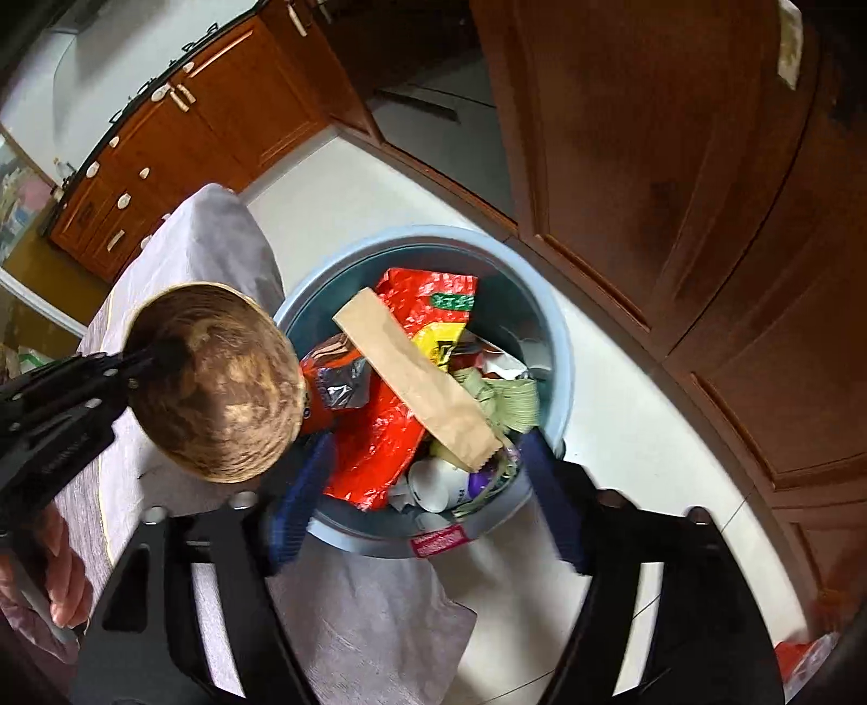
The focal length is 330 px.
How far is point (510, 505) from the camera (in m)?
0.154
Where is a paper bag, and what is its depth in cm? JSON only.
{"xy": [417, 379], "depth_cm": 23.0}
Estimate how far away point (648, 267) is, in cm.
35.8
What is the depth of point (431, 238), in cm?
24.1
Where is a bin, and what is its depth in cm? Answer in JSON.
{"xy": [548, 325], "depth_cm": 18.5}
